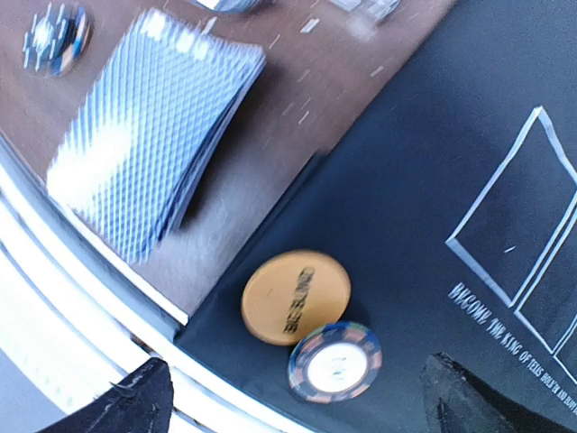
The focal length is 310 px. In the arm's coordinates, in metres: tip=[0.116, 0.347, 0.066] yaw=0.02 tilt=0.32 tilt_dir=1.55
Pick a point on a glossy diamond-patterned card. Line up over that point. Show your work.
Glossy diamond-patterned card: pixel (137, 148)
Spot straight below the gripper: (295, 325)
Gap right in the image ≈ -0.059 m
Gap up in the image ≈ 0.080 m
Image right, in the arm's axes = (cos(yaw), sin(yaw)) = (cos(0.02), sin(0.02)) = (1.000, 0.020)
Image up, in the arm's axes = (-sin(yaw), cos(yaw)) = (-0.020, 1.000)
Move = gap right × image right + gap up × image up = -0.059 × (1.000, 0.020) + 0.080 × (-0.020, 1.000) = (-0.061, 0.079) m
Goal = tip + move = (0.116, 0.347) + (-0.061, 0.079) = (0.055, 0.426) m
Distance to move = √((-0.061)² + 0.079²) = 0.100 m
Lined up to begin with (within 0.02 m)? 0.100 ≥ 0.02, so no
